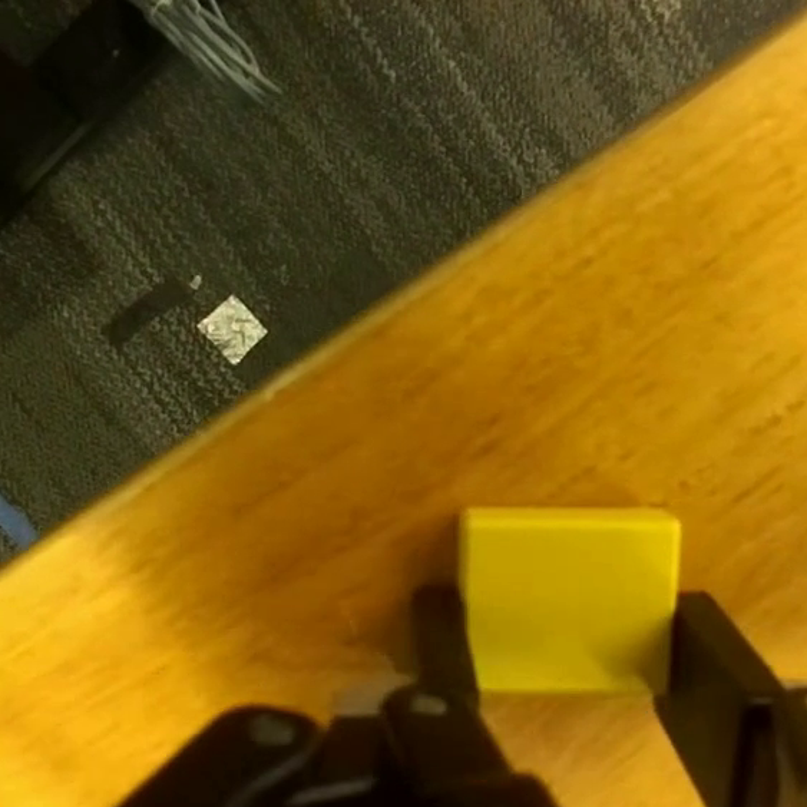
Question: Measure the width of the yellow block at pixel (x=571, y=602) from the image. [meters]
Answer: 0.03 m

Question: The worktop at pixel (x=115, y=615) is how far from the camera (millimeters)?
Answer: 166 mm

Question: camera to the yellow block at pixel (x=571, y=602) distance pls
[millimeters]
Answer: 156 mm

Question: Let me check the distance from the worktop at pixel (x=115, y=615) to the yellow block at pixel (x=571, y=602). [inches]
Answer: 3 in

